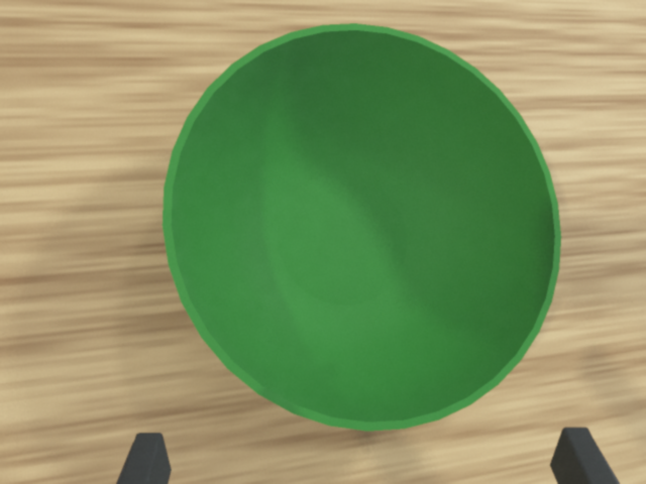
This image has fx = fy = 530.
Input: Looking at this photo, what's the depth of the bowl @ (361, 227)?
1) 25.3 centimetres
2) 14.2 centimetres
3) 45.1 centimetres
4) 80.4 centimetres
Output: 1)
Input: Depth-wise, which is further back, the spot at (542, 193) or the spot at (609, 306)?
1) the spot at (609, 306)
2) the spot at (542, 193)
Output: 1)
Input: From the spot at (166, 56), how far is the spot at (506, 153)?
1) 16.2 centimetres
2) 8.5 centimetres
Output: 1)
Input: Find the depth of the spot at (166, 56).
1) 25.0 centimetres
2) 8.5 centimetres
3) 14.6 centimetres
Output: 1)
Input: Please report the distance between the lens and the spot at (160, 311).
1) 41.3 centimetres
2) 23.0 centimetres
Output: 2)
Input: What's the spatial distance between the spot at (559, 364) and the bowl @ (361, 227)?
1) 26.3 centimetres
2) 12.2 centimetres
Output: 2)
